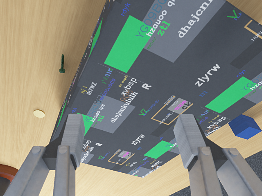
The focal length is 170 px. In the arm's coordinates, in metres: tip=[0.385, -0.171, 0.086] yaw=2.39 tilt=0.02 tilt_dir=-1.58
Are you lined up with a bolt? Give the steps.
Bolt: at (62, 69)
Where the gripper would land: (127, 93)
Error right in the picture ~ -0.077 m
Error up in the picture ~ -0.023 m (measured parallel to the ground, though from here the point appears above the landing spot)
Picture right, in the arm's axes = (cos(yaw), sin(yaw)) = (cos(2.39), sin(2.39)) = (-0.731, 0.683)
Picture up, in the arm's axes = (-sin(yaw), cos(yaw)) = (-0.683, -0.731)
Move = error right * picture right + error up * picture up = -0.077 * (-0.731, 0.683) + (-0.023) * (-0.683, -0.731) = (0.072, -0.036) m
Goal = tip + move = (0.385, -0.171) + (0.072, -0.036) = (0.457, -0.207) m
Length of the move = sqrt(0.072**2 + (-0.036)**2) = 0.080 m
Lined up (within 0.02 m)? 0.080 >= 0.02, so no
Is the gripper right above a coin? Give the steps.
Coin: at (39, 113)
Where the gripper would land: (127, 93)
Error right in the picture ~ -0.134 m
Error up in the picture ~ -0.109 m
Picture right, in the arm's axes = (cos(yaw), sin(yaw)) = (cos(2.39), sin(2.39)) = (-0.731, 0.683)
Picture up, in the arm's axes = (-sin(yaw), cos(yaw)) = (-0.683, -0.731)
Move = error right * picture right + error up * picture up = -0.134 * (-0.731, 0.683) + (-0.109) * (-0.683, -0.731) = (0.172, -0.012) m
Goal = tip + move = (0.385, -0.171) + (0.172, -0.012) = (0.557, -0.183) m
Length of the move = sqrt(0.172**2 + (-0.012)**2) = 0.172 m
Lined up (within 0.02 m)? 0.172 >= 0.02, so no
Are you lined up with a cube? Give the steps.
Cube: at (244, 127)
Where the gripper would land: (127, 93)
Error right in the picture ~ 0.177 m
Error up in the picture ~ -0.112 m
Picture right, in the arm's axes = (cos(yaw), sin(yaw)) = (cos(2.39), sin(2.39)) = (-0.731, 0.683)
Picture up, in the arm's axes = (-sin(yaw), cos(yaw)) = (-0.683, -0.731)
Move = error right * picture right + error up * picture up = 0.177 * (-0.731, 0.683) + (-0.112) * (-0.683, -0.731) = (-0.053, 0.203) m
Goal = tip + move = (0.385, -0.171) + (-0.053, 0.203) = (0.332, 0.032) m
Length of the move = sqrt((-0.053)**2 + 0.203**2) = 0.210 m
Lined up (within 0.02 m)? 0.210 >= 0.02, so no
